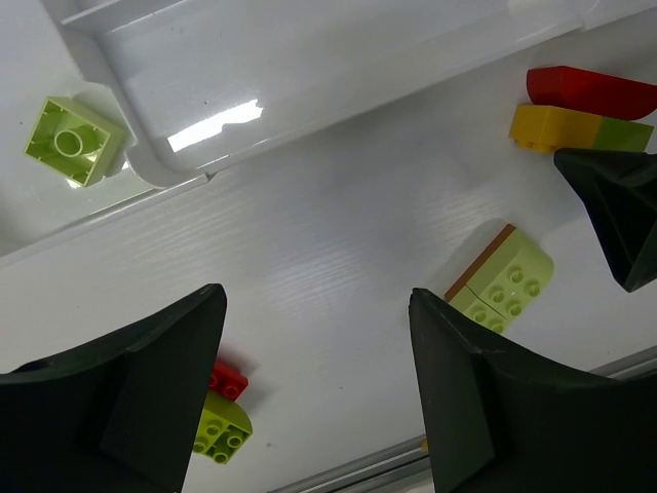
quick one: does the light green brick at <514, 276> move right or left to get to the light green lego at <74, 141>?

left

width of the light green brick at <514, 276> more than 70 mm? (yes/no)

no

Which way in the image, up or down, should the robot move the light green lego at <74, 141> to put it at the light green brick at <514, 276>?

down

